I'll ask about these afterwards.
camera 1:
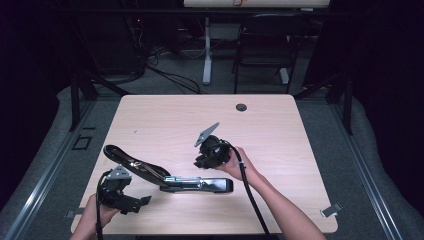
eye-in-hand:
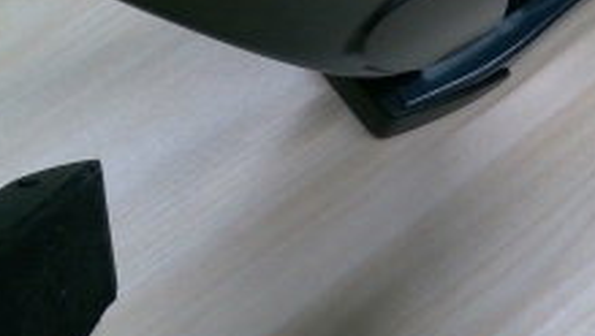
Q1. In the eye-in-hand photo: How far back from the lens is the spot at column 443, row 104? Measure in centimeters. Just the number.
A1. 17.8

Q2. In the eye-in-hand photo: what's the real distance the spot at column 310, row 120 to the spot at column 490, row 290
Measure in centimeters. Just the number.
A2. 7.5

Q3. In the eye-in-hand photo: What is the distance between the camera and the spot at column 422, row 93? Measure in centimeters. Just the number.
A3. 17.6

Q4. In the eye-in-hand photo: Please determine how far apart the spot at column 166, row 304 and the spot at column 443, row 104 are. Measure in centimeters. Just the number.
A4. 10.0

